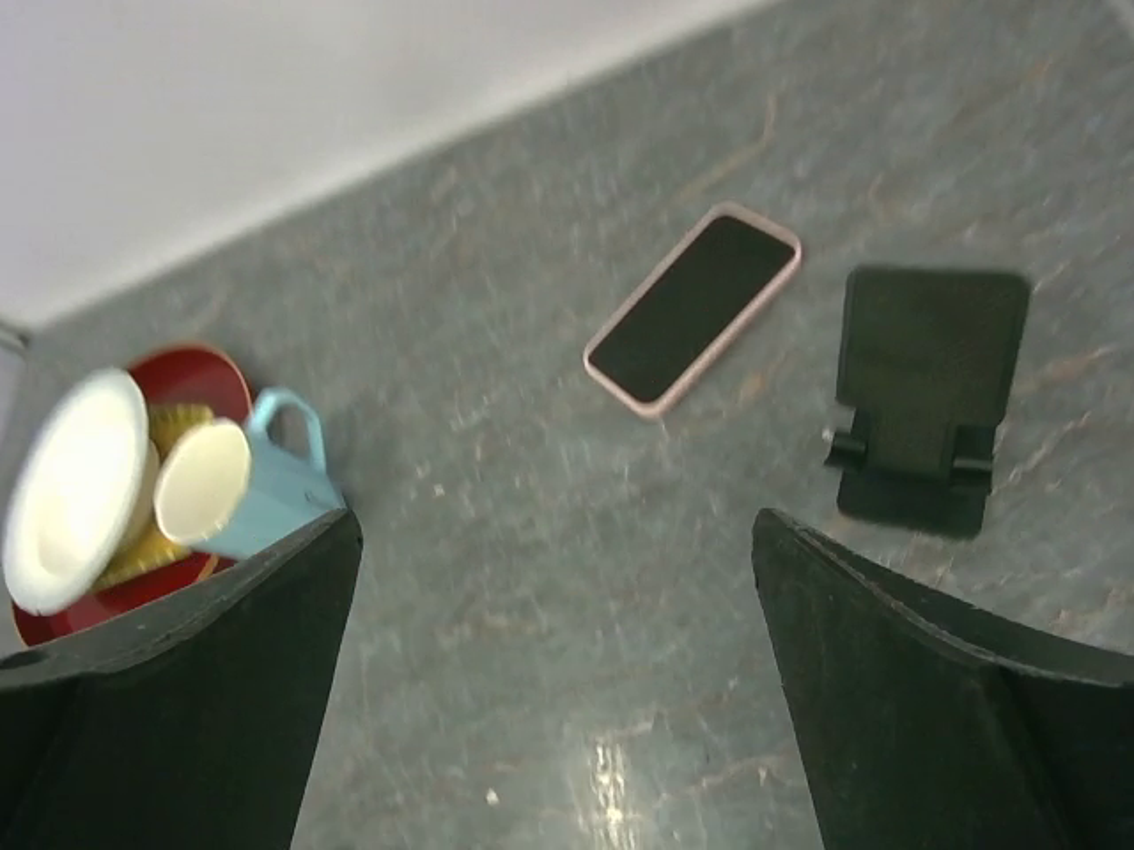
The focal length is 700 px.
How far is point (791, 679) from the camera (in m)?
0.124
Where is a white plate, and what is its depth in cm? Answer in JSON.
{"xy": [80, 479], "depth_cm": 61.8}
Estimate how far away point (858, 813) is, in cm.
9.7
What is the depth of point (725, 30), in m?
0.560
